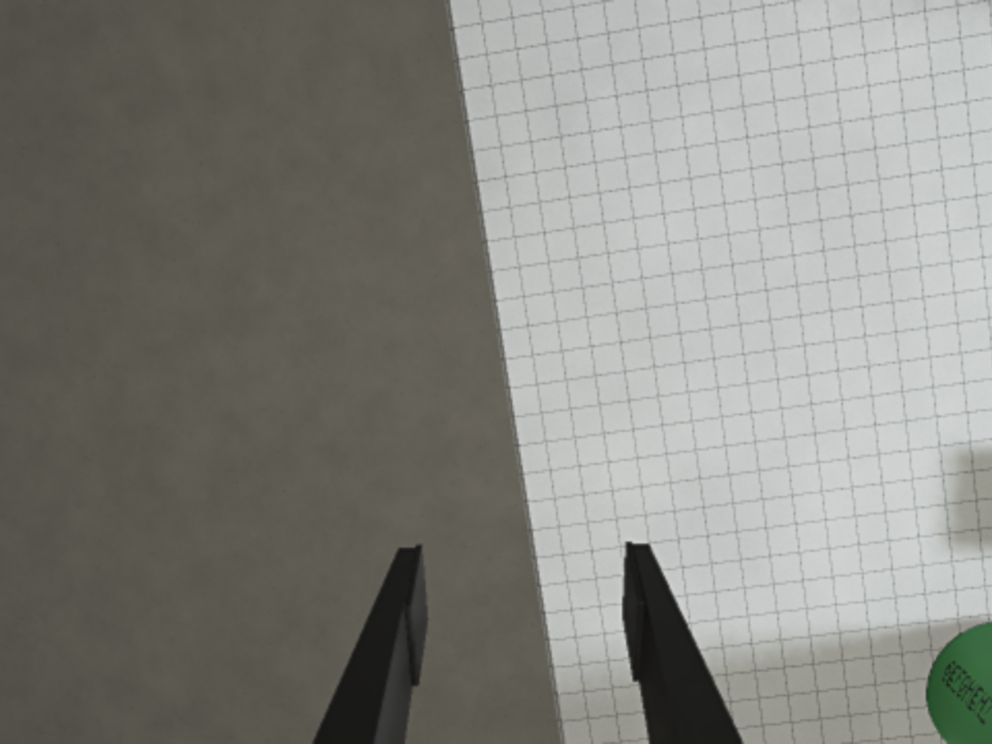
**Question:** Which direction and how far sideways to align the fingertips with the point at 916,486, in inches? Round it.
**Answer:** Right 5 in.

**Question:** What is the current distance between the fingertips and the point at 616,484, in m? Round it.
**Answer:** 0.14 m.

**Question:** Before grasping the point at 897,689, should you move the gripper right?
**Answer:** Yes.

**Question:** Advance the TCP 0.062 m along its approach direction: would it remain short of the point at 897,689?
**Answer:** Yes.

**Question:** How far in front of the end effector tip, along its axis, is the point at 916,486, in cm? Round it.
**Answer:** 11 cm.

